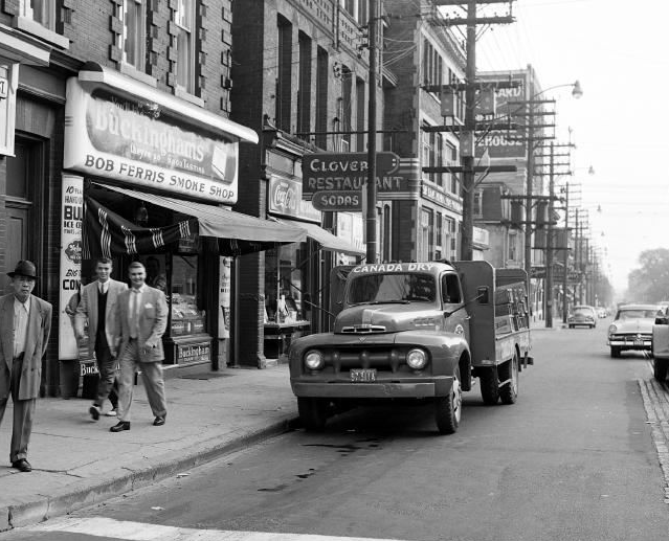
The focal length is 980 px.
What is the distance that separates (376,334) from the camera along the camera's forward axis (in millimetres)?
12097

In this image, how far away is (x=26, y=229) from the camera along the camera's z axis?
13641mm

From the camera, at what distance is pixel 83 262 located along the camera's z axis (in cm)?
1425

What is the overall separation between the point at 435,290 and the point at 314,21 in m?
13.4

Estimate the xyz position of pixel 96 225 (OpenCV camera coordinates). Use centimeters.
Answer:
(-356, -67, 1456)

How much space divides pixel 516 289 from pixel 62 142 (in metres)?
7.84

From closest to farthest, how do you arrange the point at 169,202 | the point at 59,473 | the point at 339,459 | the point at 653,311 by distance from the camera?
the point at 59,473, the point at 339,459, the point at 169,202, the point at 653,311

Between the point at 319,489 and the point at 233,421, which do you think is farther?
the point at 233,421

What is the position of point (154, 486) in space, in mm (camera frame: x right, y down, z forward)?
(-1608, 1928, 8717)

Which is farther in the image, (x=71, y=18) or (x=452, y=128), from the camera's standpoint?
(x=452, y=128)

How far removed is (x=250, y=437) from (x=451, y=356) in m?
2.56

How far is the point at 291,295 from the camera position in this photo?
79.8 feet

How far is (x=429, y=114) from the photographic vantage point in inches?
1566

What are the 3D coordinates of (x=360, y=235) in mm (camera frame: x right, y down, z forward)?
(808, -1076, 30776)

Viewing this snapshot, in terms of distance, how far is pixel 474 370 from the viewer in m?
14.6

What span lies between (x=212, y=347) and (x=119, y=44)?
6.51m

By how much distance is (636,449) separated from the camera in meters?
11.0

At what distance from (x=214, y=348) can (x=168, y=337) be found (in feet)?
6.48

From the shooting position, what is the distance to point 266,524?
7113mm

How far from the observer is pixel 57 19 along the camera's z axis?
13871 millimetres

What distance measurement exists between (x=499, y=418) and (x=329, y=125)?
47.5 feet

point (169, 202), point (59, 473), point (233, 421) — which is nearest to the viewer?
point (59, 473)

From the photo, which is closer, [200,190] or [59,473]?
[59,473]
